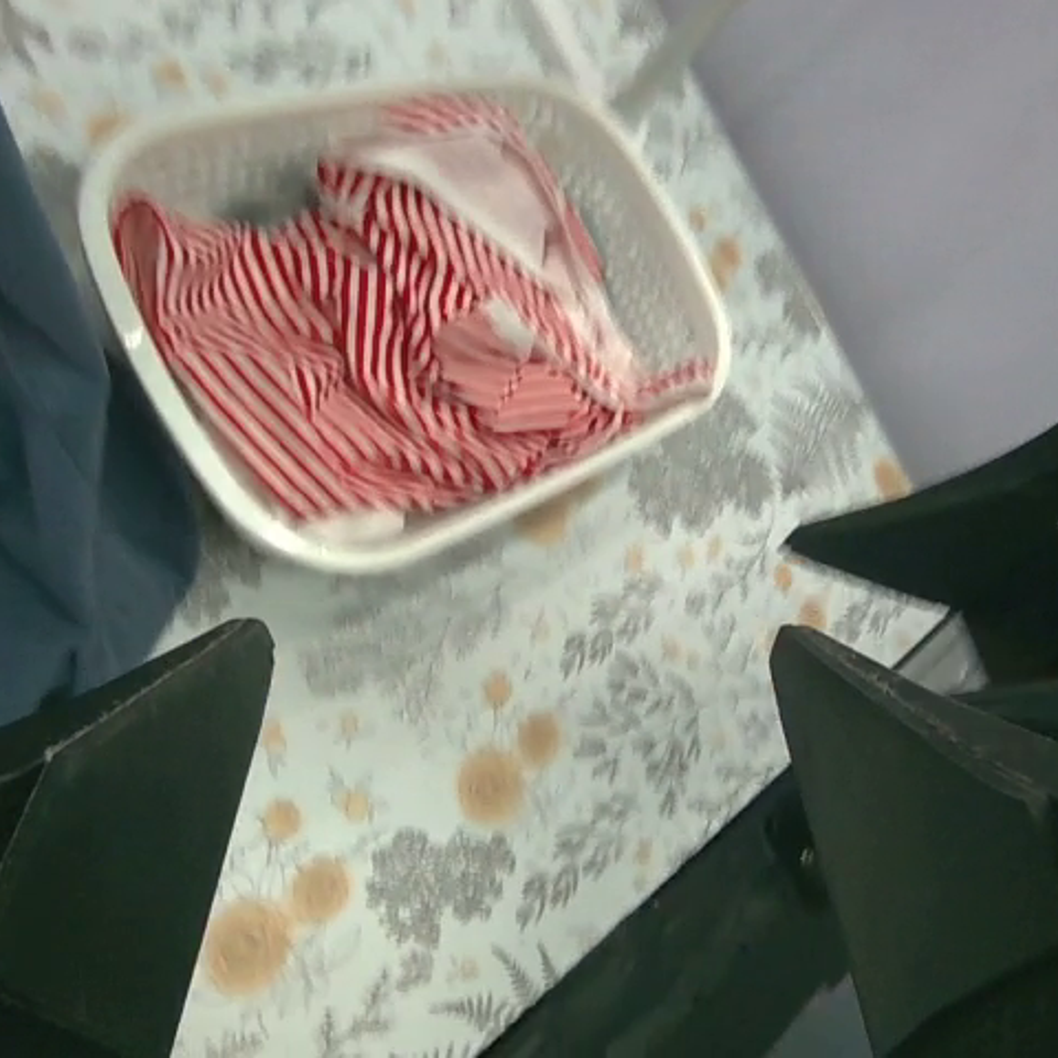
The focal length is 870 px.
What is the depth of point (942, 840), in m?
0.090
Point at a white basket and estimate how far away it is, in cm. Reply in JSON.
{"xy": [203, 159], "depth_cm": 42.4}
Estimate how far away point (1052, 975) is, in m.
0.072
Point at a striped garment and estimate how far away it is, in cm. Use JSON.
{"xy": [400, 351], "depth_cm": 46.3}
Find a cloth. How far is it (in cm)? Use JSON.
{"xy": [18, 527], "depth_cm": 31.5}
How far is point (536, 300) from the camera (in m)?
0.505
